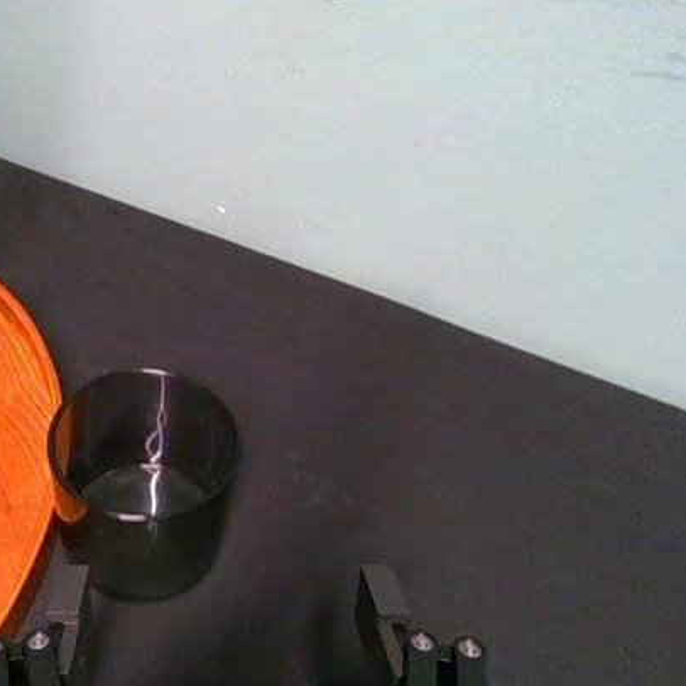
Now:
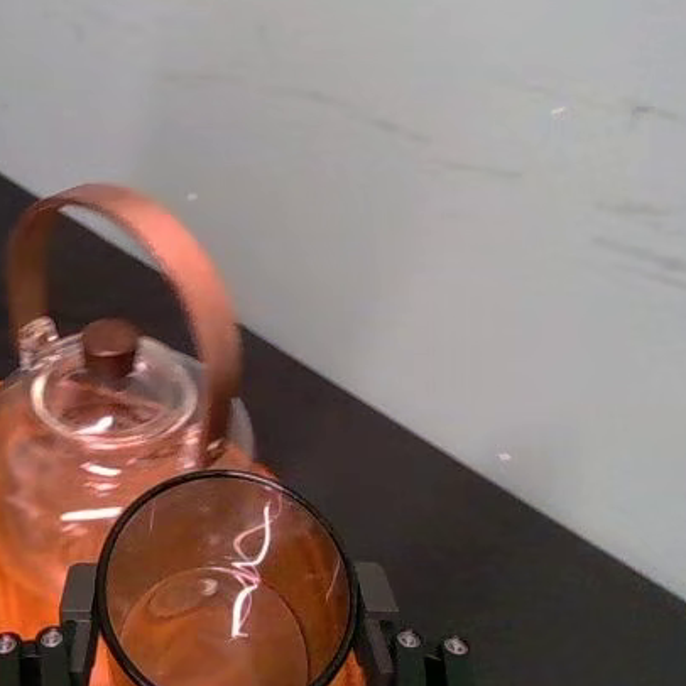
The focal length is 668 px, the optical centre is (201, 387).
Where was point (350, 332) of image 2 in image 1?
[54, 116]
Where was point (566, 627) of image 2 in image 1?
[281, 343]
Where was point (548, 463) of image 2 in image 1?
[257, 204]
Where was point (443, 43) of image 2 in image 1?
out of view
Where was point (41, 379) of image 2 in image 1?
out of view
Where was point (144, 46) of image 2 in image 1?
out of view
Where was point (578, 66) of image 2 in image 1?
out of view
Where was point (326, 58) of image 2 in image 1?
out of view
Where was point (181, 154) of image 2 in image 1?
out of view
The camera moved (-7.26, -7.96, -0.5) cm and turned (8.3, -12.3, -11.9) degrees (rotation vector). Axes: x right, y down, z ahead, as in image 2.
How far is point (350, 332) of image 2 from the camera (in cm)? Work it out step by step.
Match in image 1: (54, 116)
Lens distortion: small
With the camera's turn undone = (54, 116) rotated by (-8.3, 12.3, 11.9) degrees = (248, 218)
Shift in y = 218 - 332 = -114 px
Pixels from centre = 218 - 387 = -169 px
Depth = (focal length · move down - pixels from centre · move ahead) / shift = (668 · (-7.96) - (-169) · (-0.5)) / (-114) = (-5317.28 - 84.5) / (-114) = -5401.78 / (-114) = 47.4 cm
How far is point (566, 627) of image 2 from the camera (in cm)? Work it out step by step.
Match in image 1: (281, 343)
Lens distortion: small
With the camera's turn undone = (281, 343) rotated by (-8.3, 12.3, 11.9) degrees = (430, 474)
Shift in y = 474 - 627 = -153 px
Pixels from centre = 474 - 387 = 87 px
Depth = (focal length · move down - pixels from centre · move ahead) / shift = (668 · (-7.96) - 87 · (-0.5)) / (-153) = (-5317.28 - (-43.5)) / (-153) = -5273.78 / (-153) = 34.5 cm
